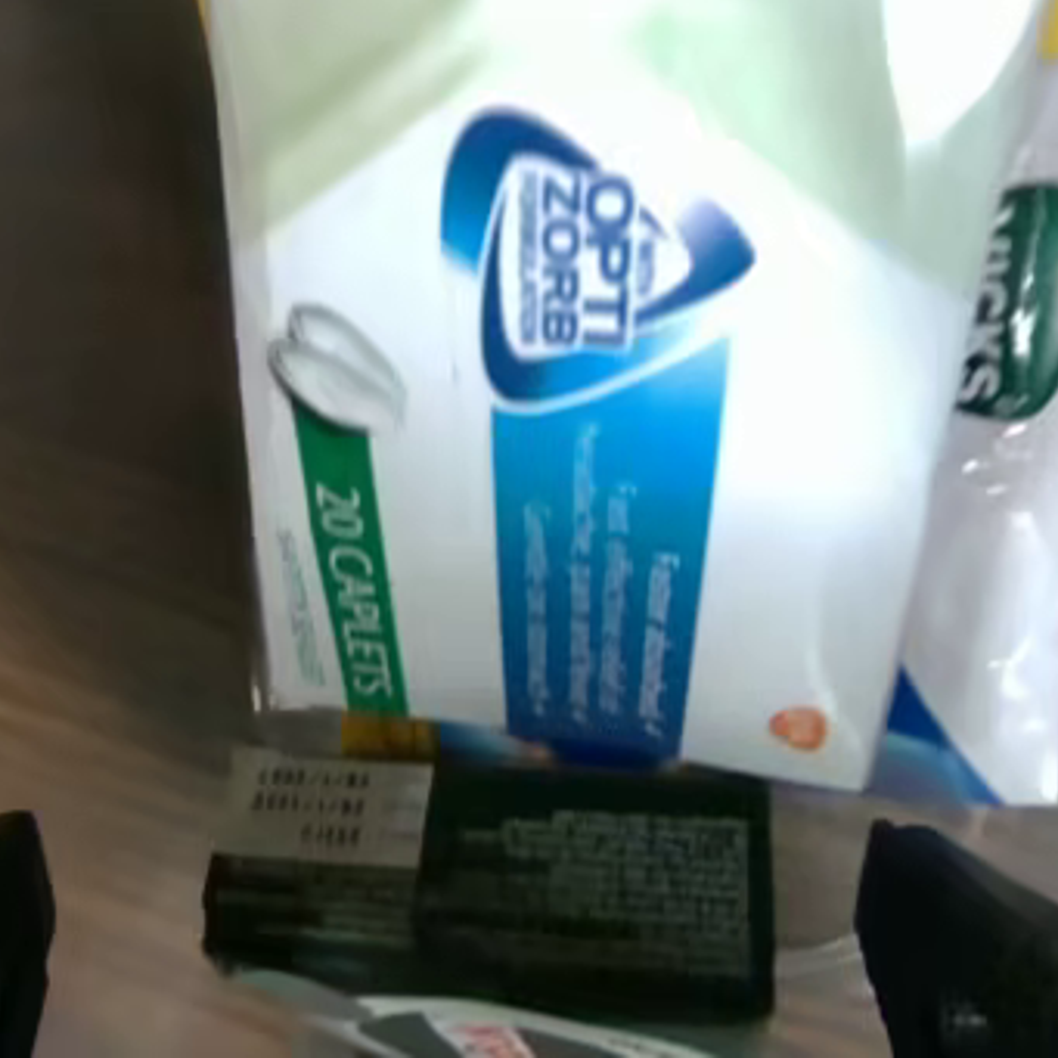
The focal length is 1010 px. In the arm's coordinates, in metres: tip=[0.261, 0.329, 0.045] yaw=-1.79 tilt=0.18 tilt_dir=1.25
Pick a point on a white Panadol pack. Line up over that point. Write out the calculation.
White Panadol pack: at (618, 159)
Going straight down, the gripper lands at: (554, 583)
Gap right in the image ≈ 0.009 m
Gap up in the image ≈ 0.064 m
Image right, in the arm's axes = (cos(yaw), sin(yaw)) = (cos(-1.79), sin(-1.79)) = (-0.217, -0.976)
Image up, in the arm's axes = (-sin(yaw), cos(yaw)) = (0.976, -0.217)
Move = gap right × image right + gap up × image up = 0.009 × (-0.217, -0.976) + 0.064 × (0.976, -0.217) = (0.061, -0.023) m
Goal = tip + move = (0.261, 0.329) + (0.061, -0.023) = (0.322, 0.306) m
Length of the move = √(0.061² + (-0.023)²) = 0.065 m
Lined up to begin with (within 0.02 m)? 0.065 ≥ 0.02, so no
